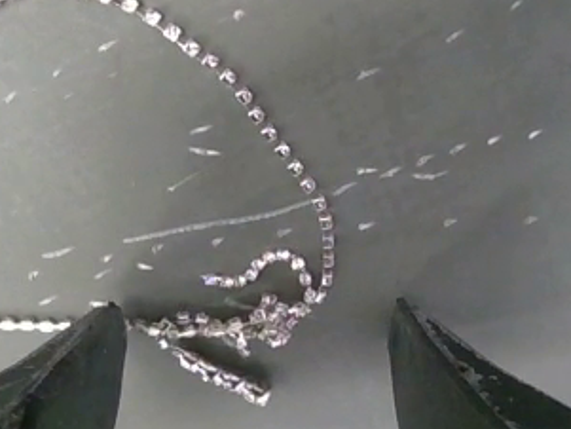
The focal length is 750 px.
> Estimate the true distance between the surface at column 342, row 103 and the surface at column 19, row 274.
74 millimeters.
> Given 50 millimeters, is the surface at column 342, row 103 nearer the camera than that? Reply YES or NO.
NO.
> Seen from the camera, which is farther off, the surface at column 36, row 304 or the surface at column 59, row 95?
The surface at column 36, row 304.
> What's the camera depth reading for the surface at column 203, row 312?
154 millimeters.
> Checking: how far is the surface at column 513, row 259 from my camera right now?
145 millimeters.
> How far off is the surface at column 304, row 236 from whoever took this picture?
145 millimeters.
